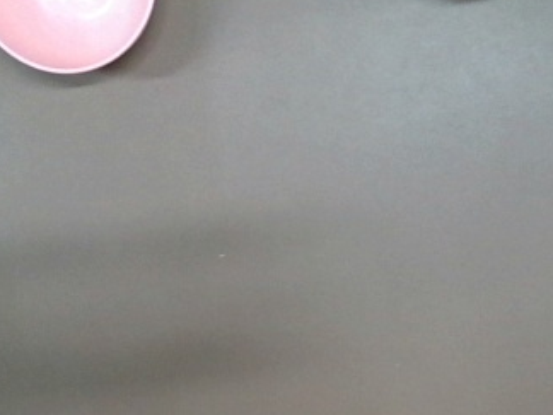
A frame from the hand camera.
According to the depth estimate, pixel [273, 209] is 55 centimeters from the camera.
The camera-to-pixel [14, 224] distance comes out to 56 centimeters.
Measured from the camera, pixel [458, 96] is 53 centimeters away.
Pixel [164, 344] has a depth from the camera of 56 centimeters.
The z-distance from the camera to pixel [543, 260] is 54 centimeters.
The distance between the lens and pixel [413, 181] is 54 centimeters.
